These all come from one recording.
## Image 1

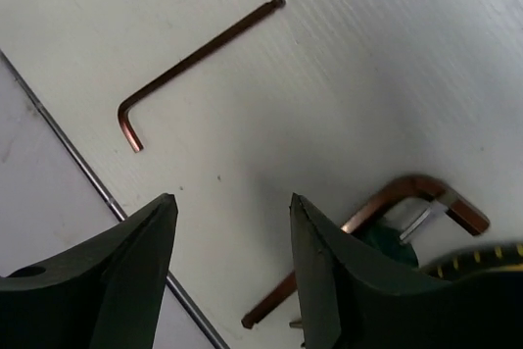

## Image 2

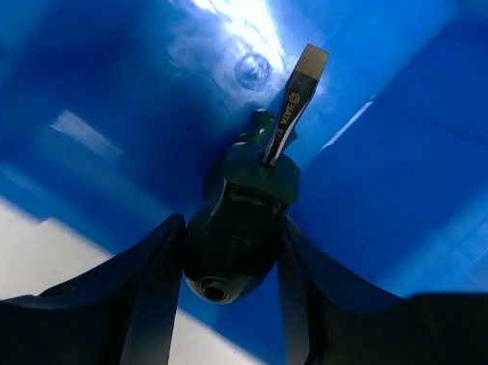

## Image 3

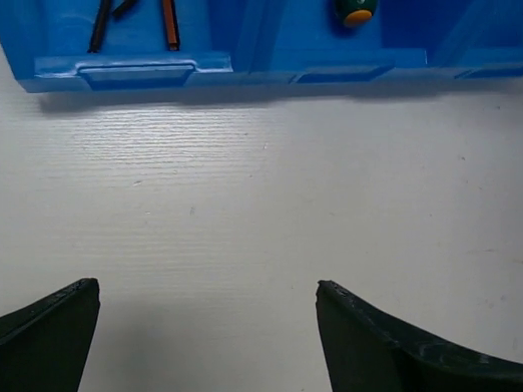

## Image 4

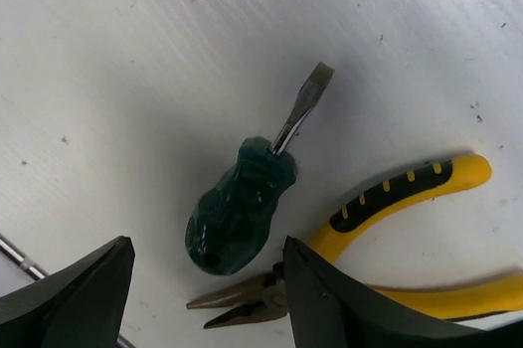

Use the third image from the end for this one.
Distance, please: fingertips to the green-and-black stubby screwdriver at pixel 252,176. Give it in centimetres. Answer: 3.4
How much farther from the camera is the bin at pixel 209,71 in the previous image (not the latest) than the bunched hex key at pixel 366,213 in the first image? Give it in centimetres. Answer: 6.0
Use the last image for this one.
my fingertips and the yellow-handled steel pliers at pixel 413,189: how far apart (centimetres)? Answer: 7.9
